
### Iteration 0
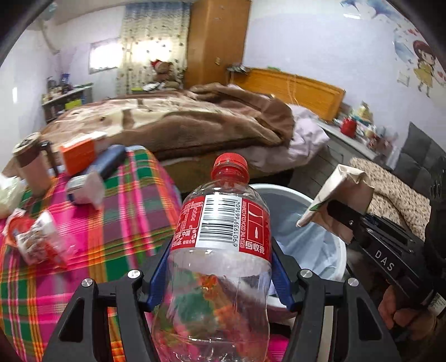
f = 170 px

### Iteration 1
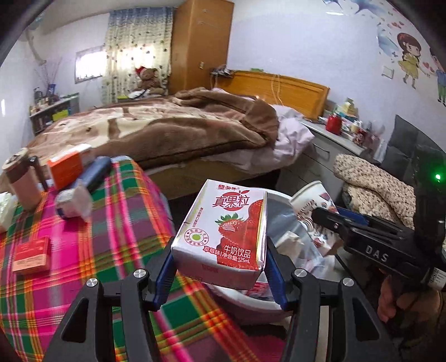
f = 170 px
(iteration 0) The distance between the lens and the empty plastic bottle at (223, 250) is 8 cm.

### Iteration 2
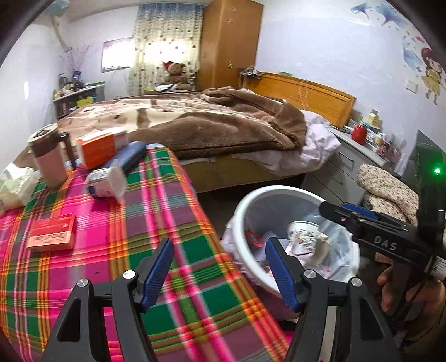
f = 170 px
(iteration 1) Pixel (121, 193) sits 30 cm from the camera.
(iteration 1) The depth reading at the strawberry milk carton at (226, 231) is 10 cm.

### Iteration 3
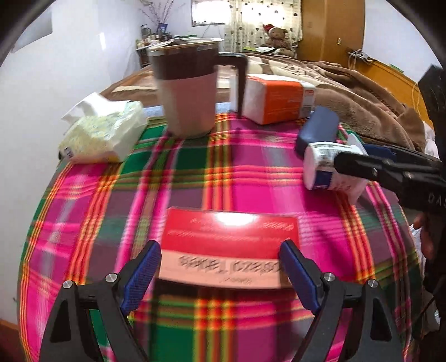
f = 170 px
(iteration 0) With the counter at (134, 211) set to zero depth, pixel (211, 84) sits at 143 cm.
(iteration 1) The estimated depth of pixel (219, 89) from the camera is 158 cm.
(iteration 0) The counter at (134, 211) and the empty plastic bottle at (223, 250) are 22 cm apart.
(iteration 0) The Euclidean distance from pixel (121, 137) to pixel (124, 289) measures 64 cm.
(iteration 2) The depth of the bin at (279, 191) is 33 cm.
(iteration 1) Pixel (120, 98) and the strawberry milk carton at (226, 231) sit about 256 cm from each other.
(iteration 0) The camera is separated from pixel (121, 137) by 54 cm.
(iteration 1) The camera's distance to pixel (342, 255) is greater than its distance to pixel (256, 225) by 67 cm.
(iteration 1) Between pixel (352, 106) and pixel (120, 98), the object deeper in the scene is pixel (120, 98).
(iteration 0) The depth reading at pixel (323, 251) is 28 cm.
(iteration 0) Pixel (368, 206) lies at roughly 13 cm from the camera.
